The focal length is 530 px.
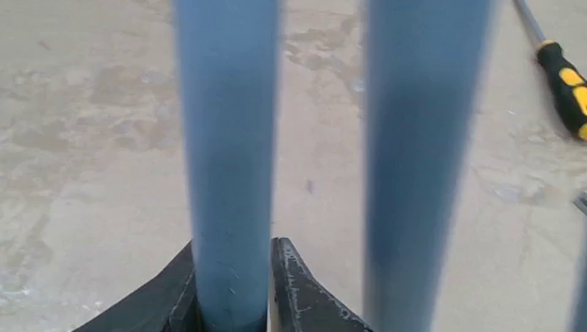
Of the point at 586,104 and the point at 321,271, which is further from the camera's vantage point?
the point at 586,104

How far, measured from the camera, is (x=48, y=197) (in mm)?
333

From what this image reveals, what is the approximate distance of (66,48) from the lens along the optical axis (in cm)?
41.0

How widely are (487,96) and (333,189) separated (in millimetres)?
167

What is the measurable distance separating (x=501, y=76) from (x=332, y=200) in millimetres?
203

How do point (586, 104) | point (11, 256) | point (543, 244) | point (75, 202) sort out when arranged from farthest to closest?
point (586, 104) → point (543, 244) → point (75, 202) → point (11, 256)

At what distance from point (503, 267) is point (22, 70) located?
0.371m

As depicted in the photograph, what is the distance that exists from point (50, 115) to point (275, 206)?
0.174 m

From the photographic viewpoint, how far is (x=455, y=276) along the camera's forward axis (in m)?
0.339

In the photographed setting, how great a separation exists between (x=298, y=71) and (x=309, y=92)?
0.94 inches

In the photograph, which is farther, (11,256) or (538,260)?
(538,260)

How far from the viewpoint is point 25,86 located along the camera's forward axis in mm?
383

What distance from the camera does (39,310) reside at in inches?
11.48

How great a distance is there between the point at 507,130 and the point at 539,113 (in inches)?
1.55

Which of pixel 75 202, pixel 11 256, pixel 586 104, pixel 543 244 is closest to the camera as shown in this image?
pixel 11 256

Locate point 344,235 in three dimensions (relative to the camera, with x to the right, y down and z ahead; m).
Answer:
(0.033, 0.045, 0.346)

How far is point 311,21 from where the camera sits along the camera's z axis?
0.466 m

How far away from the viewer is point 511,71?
46.1 cm

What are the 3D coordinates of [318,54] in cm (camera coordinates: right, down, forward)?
(2.0, -9.3, 44.2)

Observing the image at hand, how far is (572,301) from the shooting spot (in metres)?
0.334

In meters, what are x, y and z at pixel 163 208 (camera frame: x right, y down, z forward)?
(-0.084, 0.028, 0.339)

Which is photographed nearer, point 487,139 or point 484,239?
point 484,239

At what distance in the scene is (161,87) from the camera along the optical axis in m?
0.399
